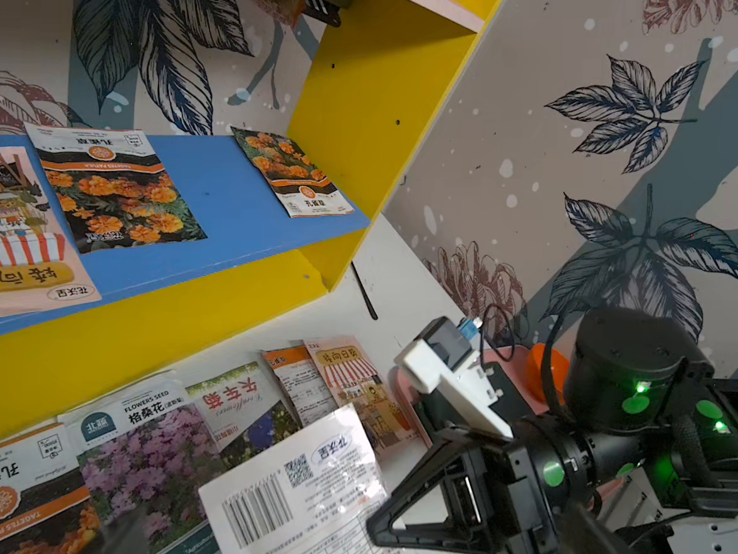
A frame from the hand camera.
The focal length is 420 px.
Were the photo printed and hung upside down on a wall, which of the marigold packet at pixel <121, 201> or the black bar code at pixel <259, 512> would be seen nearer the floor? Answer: The marigold packet.
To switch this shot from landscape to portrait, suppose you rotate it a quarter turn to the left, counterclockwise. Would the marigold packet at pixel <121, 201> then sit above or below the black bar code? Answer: Below.
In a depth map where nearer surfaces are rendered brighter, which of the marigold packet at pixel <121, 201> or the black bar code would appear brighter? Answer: The black bar code.
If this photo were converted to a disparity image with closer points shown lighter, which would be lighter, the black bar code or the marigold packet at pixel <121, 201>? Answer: The black bar code.
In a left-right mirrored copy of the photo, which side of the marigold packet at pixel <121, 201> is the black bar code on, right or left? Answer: Left.
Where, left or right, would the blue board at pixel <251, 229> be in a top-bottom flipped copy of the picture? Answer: Left.
